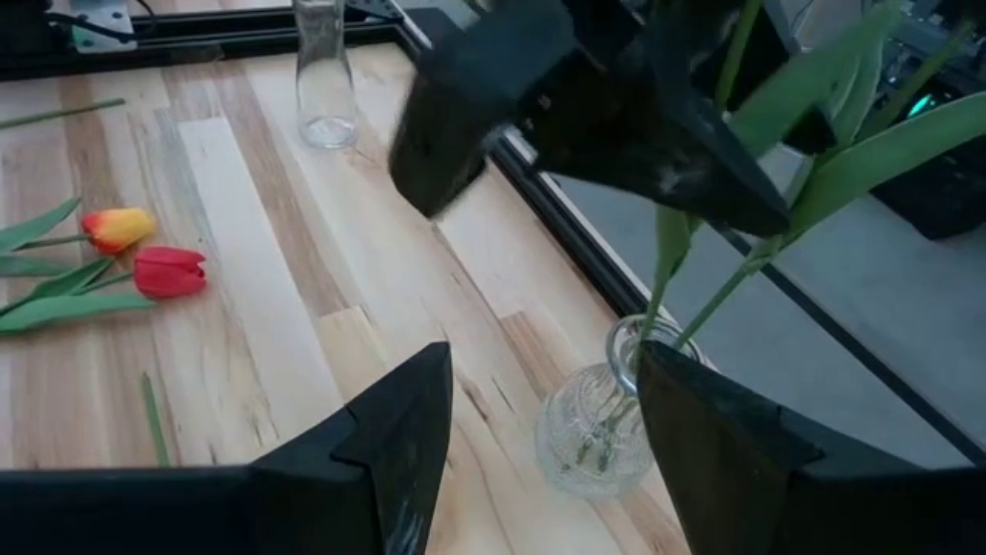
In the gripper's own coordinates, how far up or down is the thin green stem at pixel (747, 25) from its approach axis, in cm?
8 centimeters up.
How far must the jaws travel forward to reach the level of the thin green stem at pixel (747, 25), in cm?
8 centimeters.
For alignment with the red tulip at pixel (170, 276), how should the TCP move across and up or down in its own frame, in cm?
24 centimeters left / 6 centimeters down.
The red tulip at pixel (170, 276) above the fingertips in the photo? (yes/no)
Yes.
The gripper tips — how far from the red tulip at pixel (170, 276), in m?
0.34 meters.
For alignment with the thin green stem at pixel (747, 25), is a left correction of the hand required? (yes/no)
No.
